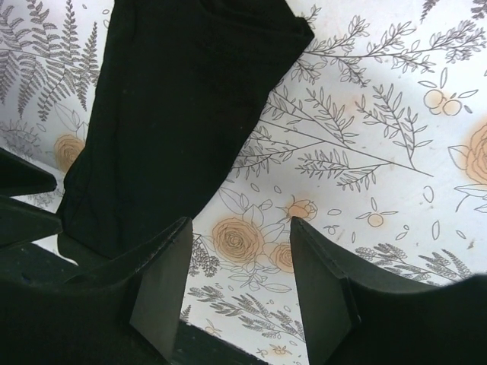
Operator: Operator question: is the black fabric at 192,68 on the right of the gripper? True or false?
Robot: false
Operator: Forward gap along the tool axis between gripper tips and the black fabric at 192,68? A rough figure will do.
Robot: 3 inches
